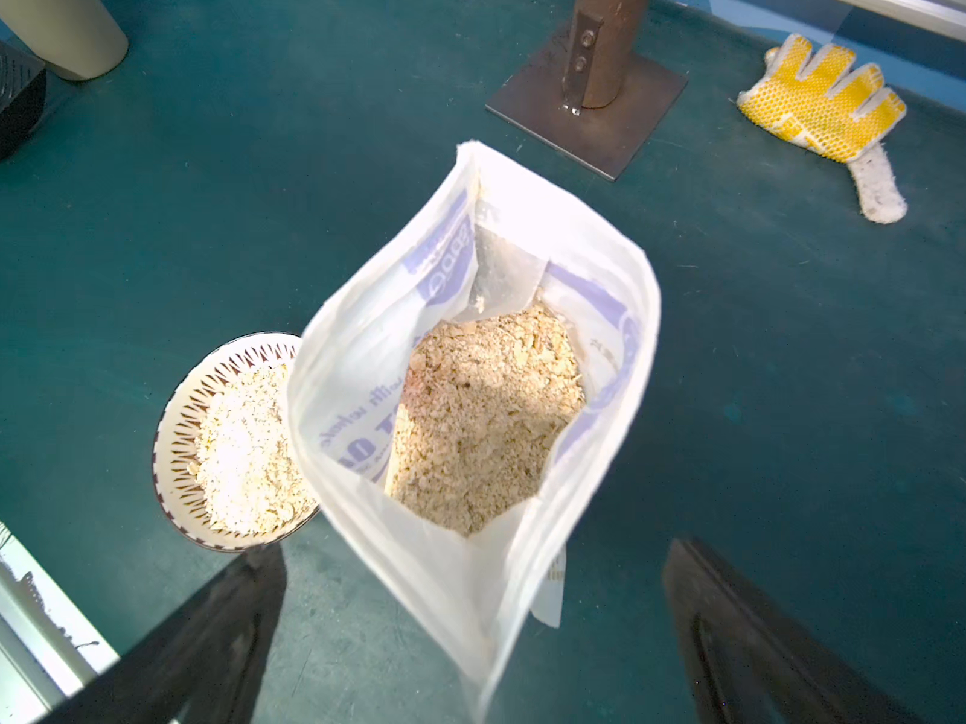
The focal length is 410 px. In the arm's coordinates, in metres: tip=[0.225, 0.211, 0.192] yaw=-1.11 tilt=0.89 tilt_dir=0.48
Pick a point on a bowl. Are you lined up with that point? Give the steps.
Bowl: pixel (266, 348)
Where the gripper would land if lowered vertically: (470, 553)
Gap right in the image ≈ -0.131 m
Gap up in the image ≈ 0.112 m
Image right, in the arm's axes = (cos(yaw), sin(yaw)) = (cos(-1.11), sin(-1.11)) = (0.445, -0.896)
Image up, in the arm's axes = (-sin(yaw), cos(yaw)) = (0.896, 0.445)
Move = gap right * image right + gap up * image up = -0.131 * (0.445, -0.896) + 0.112 * (0.896, 0.445) = (0.042, 0.167) m
Goal = tip + move = (0.225, 0.211) + (0.042, 0.167) = (0.267, 0.378) m
Distance to move = sqrt(0.042^2 + 0.167^2) = 0.172 m
Lined up (within 0.02 m)? 0.172 >= 0.02, so no
